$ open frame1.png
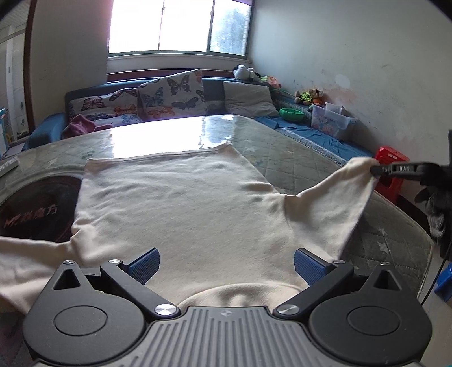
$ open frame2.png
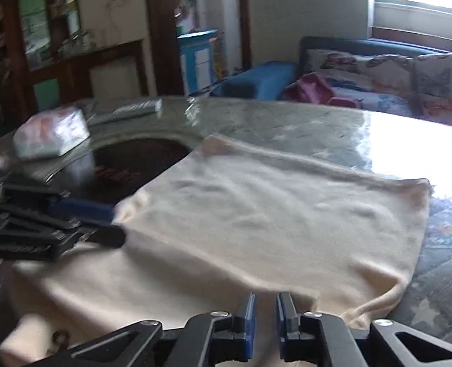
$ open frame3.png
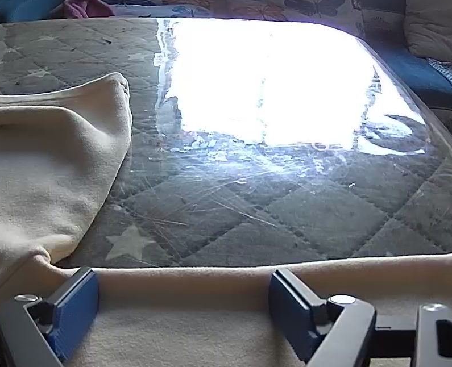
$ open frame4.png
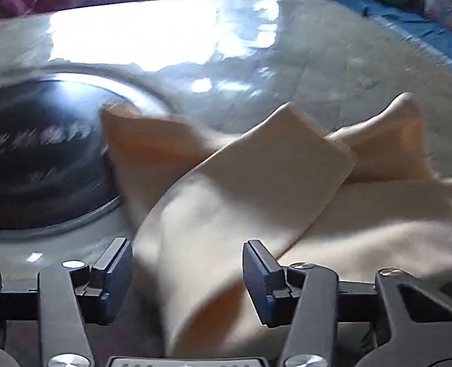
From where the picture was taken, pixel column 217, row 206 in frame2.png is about 0.3 m away.
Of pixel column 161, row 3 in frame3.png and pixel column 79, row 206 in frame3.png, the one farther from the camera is pixel column 161, row 3 in frame3.png.
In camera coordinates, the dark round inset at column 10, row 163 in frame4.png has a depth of 0.3 m.
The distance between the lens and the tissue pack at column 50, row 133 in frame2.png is 0.5 m.
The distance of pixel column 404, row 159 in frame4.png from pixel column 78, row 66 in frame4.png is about 0.4 m.
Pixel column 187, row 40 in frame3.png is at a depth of 0.5 m.
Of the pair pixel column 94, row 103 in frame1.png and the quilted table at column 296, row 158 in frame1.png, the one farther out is pixel column 94, row 103 in frame1.png.
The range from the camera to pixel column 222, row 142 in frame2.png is 0.4 m.
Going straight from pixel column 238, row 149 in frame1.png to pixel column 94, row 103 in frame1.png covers 1.5 m.
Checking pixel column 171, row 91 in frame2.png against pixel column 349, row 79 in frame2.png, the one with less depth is pixel column 349, row 79 in frame2.png.
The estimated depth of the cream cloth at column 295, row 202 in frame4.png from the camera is 0.3 m.
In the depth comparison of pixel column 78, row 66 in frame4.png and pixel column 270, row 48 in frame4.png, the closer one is pixel column 78, row 66 in frame4.png.
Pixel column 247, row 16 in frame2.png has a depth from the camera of 2.0 m.
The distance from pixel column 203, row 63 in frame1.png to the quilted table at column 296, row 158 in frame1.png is 2.6 m.
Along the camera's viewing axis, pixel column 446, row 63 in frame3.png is 1.6 m out.
